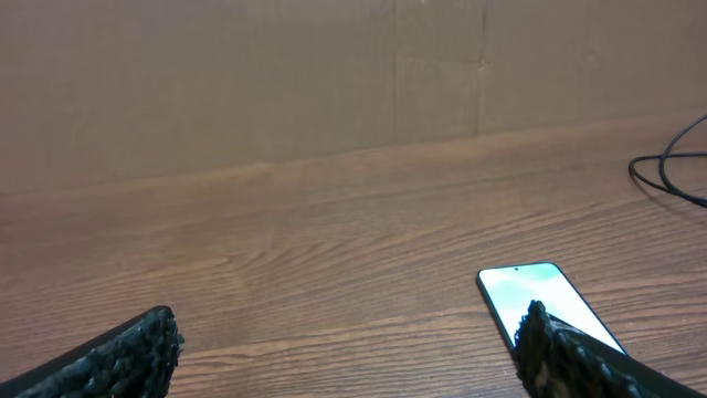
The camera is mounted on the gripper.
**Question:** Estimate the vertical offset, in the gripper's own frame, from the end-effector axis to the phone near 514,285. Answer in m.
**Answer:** 0.134 down

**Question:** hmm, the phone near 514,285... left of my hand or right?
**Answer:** right

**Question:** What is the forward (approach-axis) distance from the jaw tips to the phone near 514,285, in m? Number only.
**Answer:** 0.179

